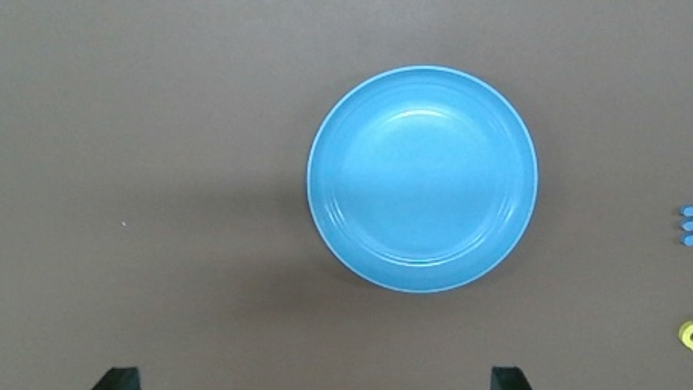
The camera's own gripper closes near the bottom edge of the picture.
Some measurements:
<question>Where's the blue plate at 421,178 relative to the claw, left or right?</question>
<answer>Right.</answer>
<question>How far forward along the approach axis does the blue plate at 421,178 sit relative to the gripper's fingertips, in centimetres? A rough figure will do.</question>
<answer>Roughly 36 cm.</answer>
